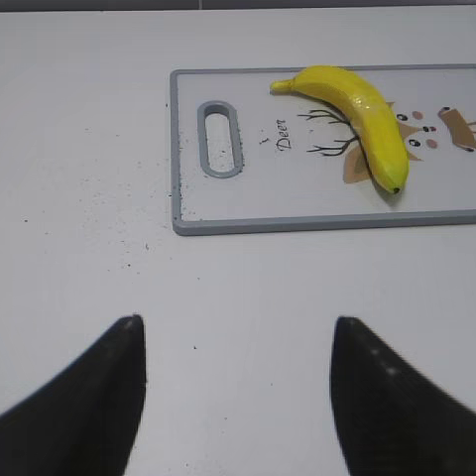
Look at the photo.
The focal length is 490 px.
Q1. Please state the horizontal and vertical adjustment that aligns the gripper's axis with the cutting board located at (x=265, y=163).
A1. The in-plane displacement from the gripper axis to the cutting board located at (x=265, y=163) amounts to 0.030 m to the right and 0.035 m down.

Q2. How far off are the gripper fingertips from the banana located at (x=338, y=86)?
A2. Measured from the fingertips, the banana located at (x=338, y=86) is 0.418 m away.

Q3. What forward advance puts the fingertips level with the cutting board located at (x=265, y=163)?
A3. In the gripper's forward direction, the gap from the tips to the cutting board located at (x=265, y=163) measures 0.351 m.

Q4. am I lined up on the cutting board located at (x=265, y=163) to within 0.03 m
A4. Nope

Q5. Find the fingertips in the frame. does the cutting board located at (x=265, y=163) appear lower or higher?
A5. In the frame, the cutting board located at (x=265, y=163) appears higher than the fingertips.

